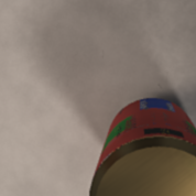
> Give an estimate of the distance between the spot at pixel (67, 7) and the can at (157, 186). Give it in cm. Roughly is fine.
16 centimeters
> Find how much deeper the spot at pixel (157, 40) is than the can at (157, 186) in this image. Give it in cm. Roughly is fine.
9 centimeters
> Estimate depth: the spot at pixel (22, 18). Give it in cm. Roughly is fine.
26 centimeters
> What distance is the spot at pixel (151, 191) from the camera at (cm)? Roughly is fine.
16 centimeters
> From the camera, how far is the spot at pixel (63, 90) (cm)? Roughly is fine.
27 centimeters
